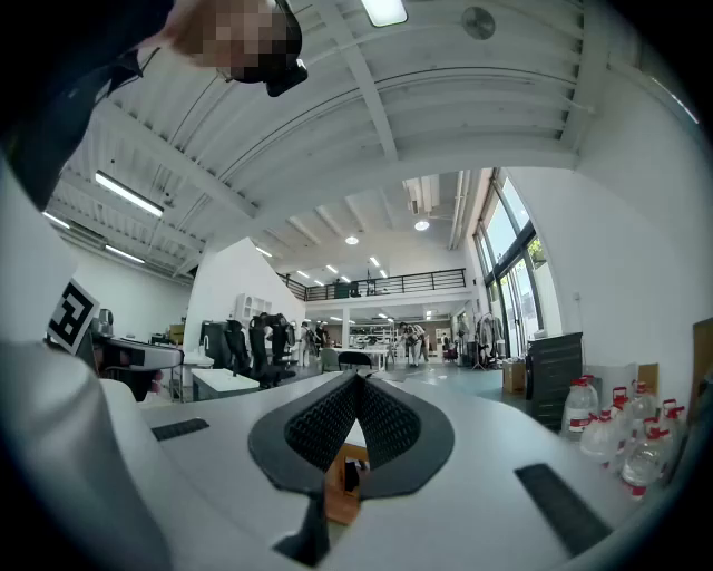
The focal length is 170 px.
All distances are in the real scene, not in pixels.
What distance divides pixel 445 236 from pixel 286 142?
673.2 cm

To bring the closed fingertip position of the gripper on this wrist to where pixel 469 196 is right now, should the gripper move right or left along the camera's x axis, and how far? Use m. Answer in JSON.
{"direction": "right", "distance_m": 3.211}

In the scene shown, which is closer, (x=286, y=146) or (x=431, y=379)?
(x=286, y=146)

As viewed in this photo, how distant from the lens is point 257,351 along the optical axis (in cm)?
176.6

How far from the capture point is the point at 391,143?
109.6cm

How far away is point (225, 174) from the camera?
1.366 metres

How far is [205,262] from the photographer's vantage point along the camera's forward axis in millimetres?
2443

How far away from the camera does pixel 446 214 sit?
521.2 centimetres

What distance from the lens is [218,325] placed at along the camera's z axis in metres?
2.192

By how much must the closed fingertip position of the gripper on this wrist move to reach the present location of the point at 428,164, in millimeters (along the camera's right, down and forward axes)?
(588, -1077, 1053)

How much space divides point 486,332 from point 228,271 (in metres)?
6.248

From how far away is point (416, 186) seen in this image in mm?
4320

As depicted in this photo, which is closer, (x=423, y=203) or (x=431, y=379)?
(x=431, y=379)

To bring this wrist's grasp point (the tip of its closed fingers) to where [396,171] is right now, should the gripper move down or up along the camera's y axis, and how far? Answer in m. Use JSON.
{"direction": "up", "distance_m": 1.049}

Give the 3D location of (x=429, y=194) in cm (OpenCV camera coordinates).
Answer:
(217.6, -285.1, 456.1)

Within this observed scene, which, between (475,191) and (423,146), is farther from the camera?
(475,191)

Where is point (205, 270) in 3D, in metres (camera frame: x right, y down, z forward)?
(-2.798, -0.312, 2.448)

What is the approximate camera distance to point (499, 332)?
11.309ft

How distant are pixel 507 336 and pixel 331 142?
506.3cm

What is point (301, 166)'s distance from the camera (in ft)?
4.677

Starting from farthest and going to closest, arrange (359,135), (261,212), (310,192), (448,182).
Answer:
(448,182), (261,212), (310,192), (359,135)

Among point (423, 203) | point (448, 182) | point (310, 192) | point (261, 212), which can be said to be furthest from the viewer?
point (423, 203)

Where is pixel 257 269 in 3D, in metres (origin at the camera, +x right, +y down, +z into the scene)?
(-2.674, -0.483, 4.075)

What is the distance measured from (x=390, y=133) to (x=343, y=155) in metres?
0.497

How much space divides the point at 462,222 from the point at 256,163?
6.055 m

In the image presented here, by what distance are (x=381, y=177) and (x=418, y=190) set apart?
12.967 feet

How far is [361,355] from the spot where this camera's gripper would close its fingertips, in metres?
1.987
